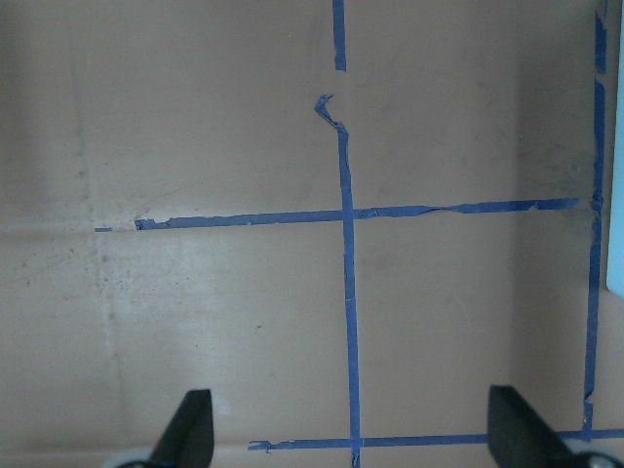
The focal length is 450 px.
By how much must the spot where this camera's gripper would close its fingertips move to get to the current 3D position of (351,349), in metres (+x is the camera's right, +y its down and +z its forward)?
(0.023, 0.061, 0.300)

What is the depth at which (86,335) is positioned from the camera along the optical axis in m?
0.466

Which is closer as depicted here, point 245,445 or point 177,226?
point 177,226

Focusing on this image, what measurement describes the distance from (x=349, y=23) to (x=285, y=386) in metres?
0.362

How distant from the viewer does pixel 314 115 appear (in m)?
0.426

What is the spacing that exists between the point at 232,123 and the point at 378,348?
0.266 m

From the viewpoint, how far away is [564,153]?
0.425m

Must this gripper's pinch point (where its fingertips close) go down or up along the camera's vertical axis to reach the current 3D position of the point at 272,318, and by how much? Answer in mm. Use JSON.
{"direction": "down", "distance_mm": 29}

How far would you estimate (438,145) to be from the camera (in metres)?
0.427

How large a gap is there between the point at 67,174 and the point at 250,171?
0.591 ft

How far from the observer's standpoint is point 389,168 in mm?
432

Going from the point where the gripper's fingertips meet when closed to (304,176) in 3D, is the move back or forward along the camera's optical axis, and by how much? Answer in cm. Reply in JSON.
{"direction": "forward", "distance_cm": 27.6}

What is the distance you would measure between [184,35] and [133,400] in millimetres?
372

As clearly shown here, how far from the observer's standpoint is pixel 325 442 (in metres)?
0.476

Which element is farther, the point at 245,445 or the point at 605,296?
the point at 245,445

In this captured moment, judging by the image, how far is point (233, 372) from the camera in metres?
0.468

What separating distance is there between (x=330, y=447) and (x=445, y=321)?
181 mm

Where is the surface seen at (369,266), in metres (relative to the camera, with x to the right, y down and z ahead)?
(0.051, 0.035, 0.447)

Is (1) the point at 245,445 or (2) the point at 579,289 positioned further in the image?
(1) the point at 245,445

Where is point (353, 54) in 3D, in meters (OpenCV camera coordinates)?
(0.033, -0.164, 0.417)

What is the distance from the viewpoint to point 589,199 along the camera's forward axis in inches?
16.96

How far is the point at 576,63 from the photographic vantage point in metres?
0.413

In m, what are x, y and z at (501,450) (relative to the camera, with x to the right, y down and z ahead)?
(0.055, 0.066, 0.135)

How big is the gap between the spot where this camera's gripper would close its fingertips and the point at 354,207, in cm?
29.2

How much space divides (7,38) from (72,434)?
0.408m
